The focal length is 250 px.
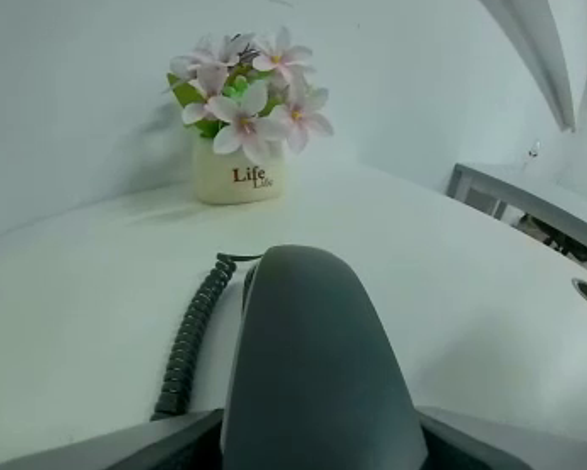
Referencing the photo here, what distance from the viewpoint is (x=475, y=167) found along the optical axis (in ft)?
2.791

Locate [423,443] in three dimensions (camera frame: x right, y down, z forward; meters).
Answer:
(0.042, 0.066, 0.059)

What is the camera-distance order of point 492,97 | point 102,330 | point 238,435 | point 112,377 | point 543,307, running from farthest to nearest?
point 492,97 → point 543,307 → point 102,330 → point 112,377 → point 238,435

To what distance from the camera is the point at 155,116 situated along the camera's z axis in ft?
1.072

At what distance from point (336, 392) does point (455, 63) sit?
91.7cm

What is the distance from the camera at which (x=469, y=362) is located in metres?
0.127

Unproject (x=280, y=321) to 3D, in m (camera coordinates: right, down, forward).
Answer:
(-0.005, 0.033, 0.095)

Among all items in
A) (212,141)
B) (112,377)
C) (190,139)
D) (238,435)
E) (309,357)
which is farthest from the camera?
(190,139)

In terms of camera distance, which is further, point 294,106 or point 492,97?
point 492,97

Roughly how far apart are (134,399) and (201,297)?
0.072m

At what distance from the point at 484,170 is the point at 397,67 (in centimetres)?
57.6

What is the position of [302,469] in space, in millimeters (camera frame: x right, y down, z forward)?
(2, 62, 51)

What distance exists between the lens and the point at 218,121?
0.837 ft

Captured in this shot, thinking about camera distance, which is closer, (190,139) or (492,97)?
(190,139)

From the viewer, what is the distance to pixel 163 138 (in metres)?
0.346

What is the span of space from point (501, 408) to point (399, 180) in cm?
43.3

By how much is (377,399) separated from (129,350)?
0.447 ft

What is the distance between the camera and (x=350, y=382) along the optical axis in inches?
3.01

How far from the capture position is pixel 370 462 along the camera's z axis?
0.053m

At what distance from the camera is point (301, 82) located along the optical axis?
0.254 meters

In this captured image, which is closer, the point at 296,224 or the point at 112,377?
the point at 112,377

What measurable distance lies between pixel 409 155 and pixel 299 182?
1.459ft

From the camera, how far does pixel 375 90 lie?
527 millimetres
